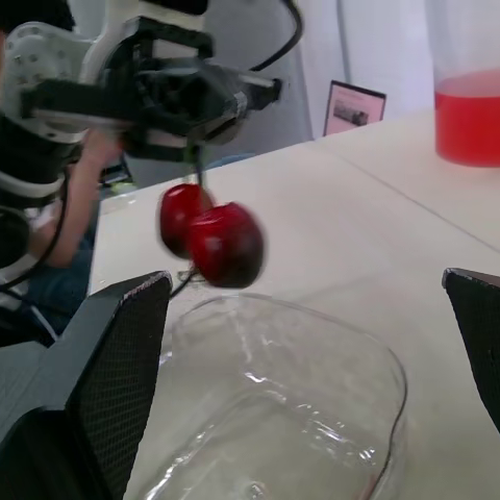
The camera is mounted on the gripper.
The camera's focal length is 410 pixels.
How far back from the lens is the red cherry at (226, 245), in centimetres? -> It's 14 centimetres away.
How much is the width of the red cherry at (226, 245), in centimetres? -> Something like 3 centimetres.
